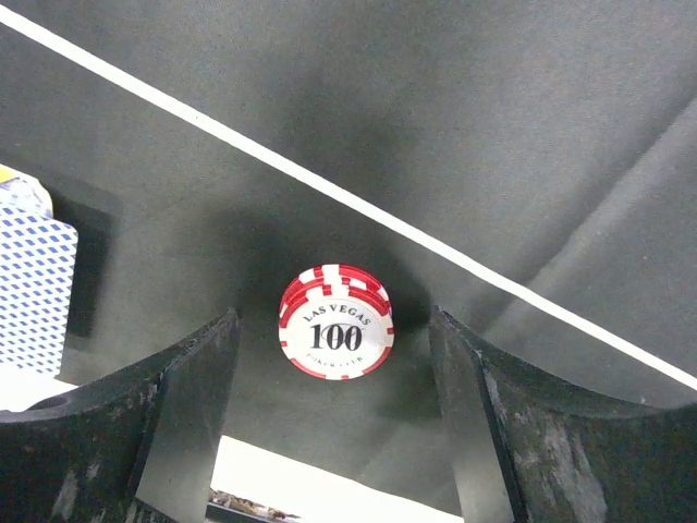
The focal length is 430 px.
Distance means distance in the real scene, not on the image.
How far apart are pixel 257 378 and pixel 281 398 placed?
0.046ft

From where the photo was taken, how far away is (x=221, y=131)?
0.125 meters

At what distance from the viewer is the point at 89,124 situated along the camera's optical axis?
0.404ft

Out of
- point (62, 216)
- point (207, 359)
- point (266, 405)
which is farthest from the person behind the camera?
point (266, 405)

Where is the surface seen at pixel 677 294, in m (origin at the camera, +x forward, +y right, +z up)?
(0.154, 0.119, -0.011)

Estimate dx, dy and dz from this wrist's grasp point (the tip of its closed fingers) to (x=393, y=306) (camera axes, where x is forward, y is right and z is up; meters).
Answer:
(0.006, 0.021, 0.004)

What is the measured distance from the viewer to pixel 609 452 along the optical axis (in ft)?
0.162

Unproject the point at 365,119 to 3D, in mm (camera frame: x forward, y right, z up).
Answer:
(123, 4, 42)

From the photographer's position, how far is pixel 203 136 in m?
0.125

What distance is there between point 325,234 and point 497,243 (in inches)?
2.27

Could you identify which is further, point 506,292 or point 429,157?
point 506,292

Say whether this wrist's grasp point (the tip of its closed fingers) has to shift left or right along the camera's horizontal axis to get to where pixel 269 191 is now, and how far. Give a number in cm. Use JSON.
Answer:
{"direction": "left", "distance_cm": 1.9}

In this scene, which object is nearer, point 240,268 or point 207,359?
point 207,359

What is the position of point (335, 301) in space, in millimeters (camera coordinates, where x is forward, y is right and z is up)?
(142, -5, -12)

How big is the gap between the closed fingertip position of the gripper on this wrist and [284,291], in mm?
20

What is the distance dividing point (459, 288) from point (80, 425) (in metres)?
0.120

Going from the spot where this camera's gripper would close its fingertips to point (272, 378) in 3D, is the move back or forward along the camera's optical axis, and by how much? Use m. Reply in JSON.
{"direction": "forward", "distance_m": 0.023}

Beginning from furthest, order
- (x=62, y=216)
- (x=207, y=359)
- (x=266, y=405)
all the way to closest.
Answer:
(x=266, y=405) → (x=62, y=216) → (x=207, y=359)

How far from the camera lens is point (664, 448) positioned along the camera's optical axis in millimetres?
43

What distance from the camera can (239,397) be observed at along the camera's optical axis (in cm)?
17.7

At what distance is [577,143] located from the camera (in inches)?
5.01

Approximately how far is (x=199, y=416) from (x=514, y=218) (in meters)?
0.110

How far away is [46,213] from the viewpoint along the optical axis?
0.123m

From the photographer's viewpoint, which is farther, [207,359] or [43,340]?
[43,340]

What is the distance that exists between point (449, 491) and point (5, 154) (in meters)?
0.226

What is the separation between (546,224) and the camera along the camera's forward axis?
14.0 centimetres

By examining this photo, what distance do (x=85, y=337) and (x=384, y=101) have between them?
0.454 feet
